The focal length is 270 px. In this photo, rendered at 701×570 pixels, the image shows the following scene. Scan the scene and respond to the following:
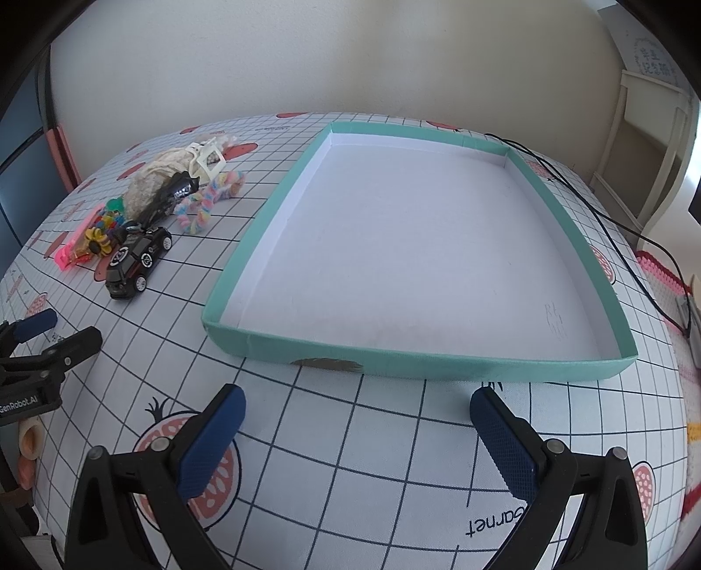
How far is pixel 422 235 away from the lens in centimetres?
17.9

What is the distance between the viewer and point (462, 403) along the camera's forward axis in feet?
0.371

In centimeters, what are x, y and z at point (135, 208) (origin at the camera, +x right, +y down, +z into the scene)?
(-22.0, -10.0, 18.8)

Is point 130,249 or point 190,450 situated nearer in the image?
point 190,450

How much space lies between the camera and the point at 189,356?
126 millimetres

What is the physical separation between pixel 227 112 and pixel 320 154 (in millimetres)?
513

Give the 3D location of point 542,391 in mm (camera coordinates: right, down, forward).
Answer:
(99, 44, 113)

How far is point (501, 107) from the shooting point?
356 millimetres

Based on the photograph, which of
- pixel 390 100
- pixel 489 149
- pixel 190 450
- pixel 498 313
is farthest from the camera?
pixel 390 100

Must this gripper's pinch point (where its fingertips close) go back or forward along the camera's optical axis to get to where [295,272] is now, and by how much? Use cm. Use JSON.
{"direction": "forward", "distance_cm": 2.9}

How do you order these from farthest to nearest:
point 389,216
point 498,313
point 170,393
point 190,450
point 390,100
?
point 390,100 > point 389,216 > point 498,313 > point 170,393 > point 190,450

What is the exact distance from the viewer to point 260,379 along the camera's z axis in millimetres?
120

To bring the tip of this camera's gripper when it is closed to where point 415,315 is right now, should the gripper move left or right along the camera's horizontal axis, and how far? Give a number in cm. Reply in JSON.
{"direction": "right", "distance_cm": 3.1}

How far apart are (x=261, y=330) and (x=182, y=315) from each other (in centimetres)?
6.0

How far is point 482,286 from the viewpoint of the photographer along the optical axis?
15.2 cm

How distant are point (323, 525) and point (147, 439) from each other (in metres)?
0.097

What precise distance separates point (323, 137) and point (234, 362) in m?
0.255

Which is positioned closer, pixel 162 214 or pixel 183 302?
pixel 183 302

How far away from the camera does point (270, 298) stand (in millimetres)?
146

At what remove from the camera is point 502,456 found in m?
0.074

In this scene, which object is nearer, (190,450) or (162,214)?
(190,450)

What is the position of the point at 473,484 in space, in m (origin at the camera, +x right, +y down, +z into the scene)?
(0.051, 0.075, 0.090)

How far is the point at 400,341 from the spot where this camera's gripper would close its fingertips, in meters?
0.029

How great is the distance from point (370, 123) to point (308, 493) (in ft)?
1.153

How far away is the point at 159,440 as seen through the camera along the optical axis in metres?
0.061

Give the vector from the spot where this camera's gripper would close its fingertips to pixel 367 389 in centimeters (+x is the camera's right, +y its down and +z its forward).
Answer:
(0.4, 0.0, -1.1)

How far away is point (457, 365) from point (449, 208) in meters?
0.150
